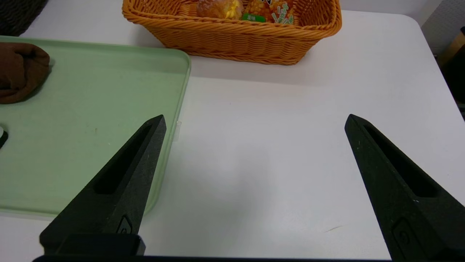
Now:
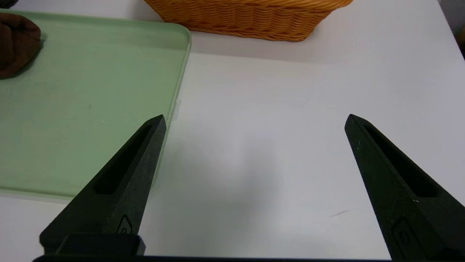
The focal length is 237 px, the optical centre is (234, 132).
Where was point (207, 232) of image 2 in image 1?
[207, 248]
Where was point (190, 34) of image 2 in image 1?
[189, 58]
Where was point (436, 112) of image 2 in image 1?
[420, 130]
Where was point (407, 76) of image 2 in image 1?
[392, 96]
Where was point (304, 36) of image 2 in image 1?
[296, 60]
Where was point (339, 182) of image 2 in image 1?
[331, 198]
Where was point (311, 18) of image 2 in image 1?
[302, 45]
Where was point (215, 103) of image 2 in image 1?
[214, 124]
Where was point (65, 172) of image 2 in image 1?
[71, 192]
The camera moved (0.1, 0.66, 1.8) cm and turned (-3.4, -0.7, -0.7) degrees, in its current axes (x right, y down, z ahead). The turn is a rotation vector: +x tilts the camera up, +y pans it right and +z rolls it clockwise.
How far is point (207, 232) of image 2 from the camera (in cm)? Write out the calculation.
Same point in image 1: (207, 248)
Lens distortion: small
Corrected for the turn = (207, 248) rotated by (3.4, 0.7, 0.7) degrees = (209, 231)
Parallax in x = 209 - 207 = 2 px, too small to triangulate
Depth by eye ≈ 23.3 cm
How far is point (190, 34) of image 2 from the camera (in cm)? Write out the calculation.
Same point in image 1: (189, 58)
Lens distortion: small
Corrected for the turn = (189, 58) rotated by (3.4, 0.7, 0.7) degrees = (192, 42)
Parallax in y = 42 - 34 = 8 px, too small to triangulate
Depth by eye ≈ 34.6 cm
